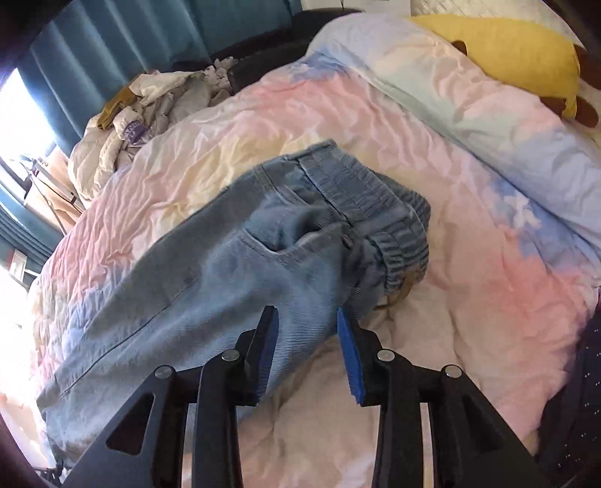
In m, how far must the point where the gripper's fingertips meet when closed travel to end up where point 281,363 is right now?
0.062

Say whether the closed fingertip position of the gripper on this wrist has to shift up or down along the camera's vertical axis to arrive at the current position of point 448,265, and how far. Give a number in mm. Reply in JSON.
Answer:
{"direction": "up", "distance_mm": 23}

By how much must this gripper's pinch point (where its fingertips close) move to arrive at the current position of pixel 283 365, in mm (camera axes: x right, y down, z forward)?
(-19, 51, 32)

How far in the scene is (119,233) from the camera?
0.339 meters

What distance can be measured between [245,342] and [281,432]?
175 mm

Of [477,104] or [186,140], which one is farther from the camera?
[186,140]

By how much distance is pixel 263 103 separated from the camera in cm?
38.5

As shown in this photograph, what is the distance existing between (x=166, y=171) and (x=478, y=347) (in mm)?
549

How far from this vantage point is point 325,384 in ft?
0.632

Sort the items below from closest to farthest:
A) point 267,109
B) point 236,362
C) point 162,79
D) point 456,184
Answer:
point 236,362
point 456,184
point 267,109
point 162,79

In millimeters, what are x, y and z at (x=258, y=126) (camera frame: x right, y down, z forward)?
(-80, -214, 346)

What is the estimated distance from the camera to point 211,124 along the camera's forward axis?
0.399 meters

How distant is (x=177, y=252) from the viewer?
0.234 m

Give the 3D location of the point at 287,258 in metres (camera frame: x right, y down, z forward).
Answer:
(-0.014, 0.005, 0.173)

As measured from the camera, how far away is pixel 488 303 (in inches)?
7.00

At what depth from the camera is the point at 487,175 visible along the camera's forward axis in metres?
0.239

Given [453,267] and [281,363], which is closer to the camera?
[281,363]

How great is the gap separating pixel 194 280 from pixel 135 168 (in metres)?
0.386

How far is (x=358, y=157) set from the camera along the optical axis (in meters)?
0.295

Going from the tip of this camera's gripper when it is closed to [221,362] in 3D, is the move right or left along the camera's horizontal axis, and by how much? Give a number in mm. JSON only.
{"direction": "left", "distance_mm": 30}

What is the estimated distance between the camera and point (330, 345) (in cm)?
21.0

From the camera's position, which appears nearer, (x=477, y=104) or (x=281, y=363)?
(x=281, y=363)

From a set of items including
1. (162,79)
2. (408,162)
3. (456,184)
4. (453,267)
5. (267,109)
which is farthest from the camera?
(162,79)

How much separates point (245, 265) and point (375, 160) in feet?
0.743

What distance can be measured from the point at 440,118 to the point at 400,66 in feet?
0.438

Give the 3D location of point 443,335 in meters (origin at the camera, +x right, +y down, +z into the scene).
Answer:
(0.132, 0.079, 0.182)

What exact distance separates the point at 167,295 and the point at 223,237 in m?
0.096
